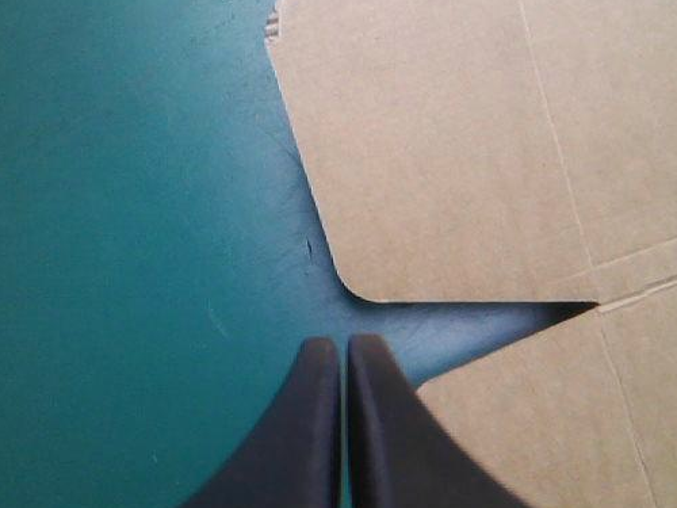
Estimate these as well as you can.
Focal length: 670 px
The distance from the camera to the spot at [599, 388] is 30.3 cm.
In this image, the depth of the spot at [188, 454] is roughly 30.6 cm.
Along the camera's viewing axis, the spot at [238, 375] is 31.0 cm out.
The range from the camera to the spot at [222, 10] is 33.3 cm.
